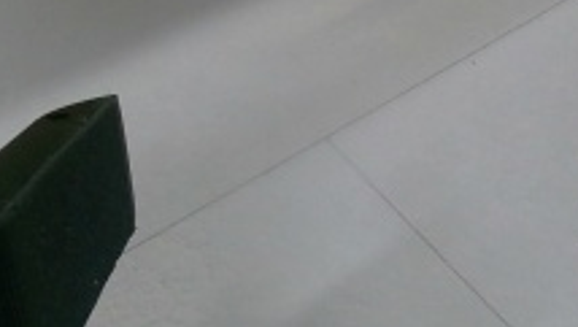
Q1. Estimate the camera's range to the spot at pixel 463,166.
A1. 180 mm.

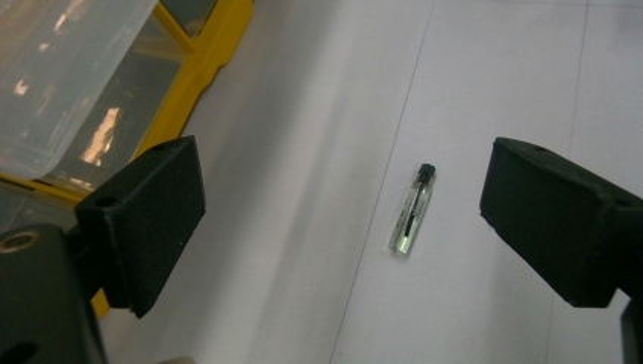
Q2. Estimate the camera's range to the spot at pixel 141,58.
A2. 217 mm.

